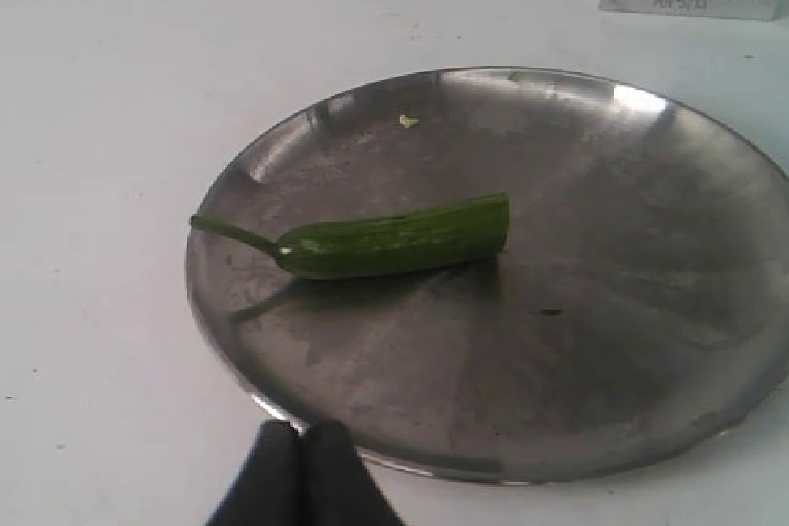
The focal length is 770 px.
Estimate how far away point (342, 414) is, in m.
0.285
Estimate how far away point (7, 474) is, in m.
0.288
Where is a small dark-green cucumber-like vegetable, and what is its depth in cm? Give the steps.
Position in the image: (443, 235)
Opposite edges: (254, 247), (507, 230)
Apparent size = √((507 − 254)² + (247 − 230)²) = 254 px
True size ≈ 10.9 cm
Distance from the camera = focal length × true size / apparent size = 770 × 10.9 / 254 = 33.0 cm
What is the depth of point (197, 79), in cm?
51.1
